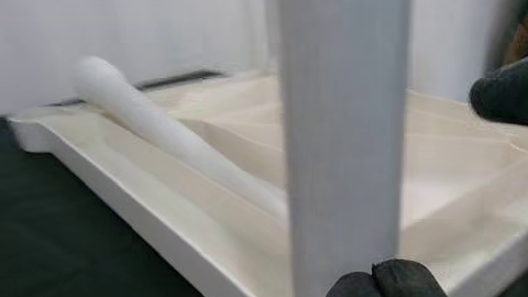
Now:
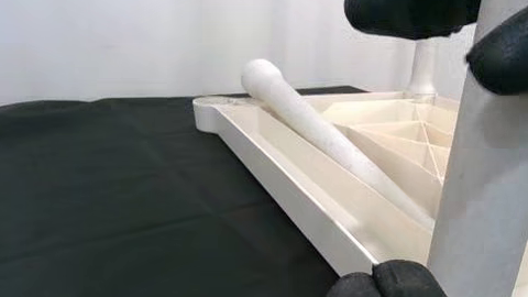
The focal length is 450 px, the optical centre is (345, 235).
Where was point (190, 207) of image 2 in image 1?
[32, 260]
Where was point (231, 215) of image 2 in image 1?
[89, 260]
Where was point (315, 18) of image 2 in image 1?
out of view
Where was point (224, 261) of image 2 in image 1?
out of view
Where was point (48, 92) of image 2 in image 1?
out of view
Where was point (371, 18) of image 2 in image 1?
moved
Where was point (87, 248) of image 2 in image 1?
out of view
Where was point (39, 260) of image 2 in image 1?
out of view
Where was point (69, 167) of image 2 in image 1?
out of view
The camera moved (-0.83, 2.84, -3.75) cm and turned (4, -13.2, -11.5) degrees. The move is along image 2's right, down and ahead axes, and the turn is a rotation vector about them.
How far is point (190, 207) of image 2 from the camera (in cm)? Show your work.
Match in image 1: (32, 260)
Lens distortion: small
Corrected for the turn = (32, 260) rotated by (-4, 13.2, 11.5) degrees = (164, 241)
Shift in y = 241 - 207 = 34 px
Pixels from centre = 241 - 235 = 6 px
Depth = (focal length * move down - pixels from centre * move ahead) / shift = (450 * 2.84 - 6 * (-3.75)) / 34 = (1278 - (-22.5)) / 34 = 1300.5 / 34 = 38.2 cm
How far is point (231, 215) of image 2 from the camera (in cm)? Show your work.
Match in image 1: (89, 260)
Lens distortion: small
Corrected for the turn = (89, 260) rotated by (-4, 13.2, 11.5) degrees = (208, 251)
Shift in y = 251 - 215 = 36 px
Pixels from centre = 251 - 235 = 16 px
Depth = (focal length * move down - pixels from centre * move ahead) / shift = (450 * 2.84 - 16 * (-3.75)) / 36 = (1278 - (-60)) / 36 = 1338 / 36 = 37.2 cm
